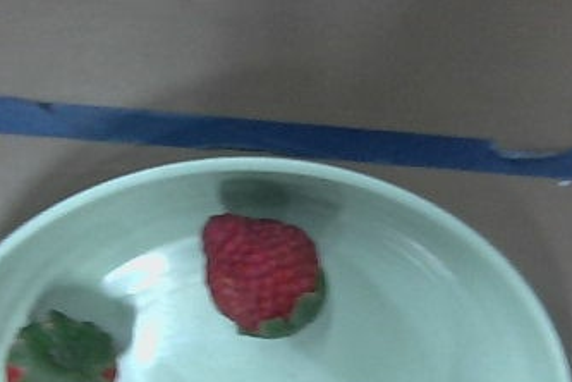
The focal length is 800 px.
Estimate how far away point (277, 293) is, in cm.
20.6
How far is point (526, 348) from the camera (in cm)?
23.5
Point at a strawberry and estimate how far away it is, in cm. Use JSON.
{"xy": [265, 279], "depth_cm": 20.4}
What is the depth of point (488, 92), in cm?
21.7
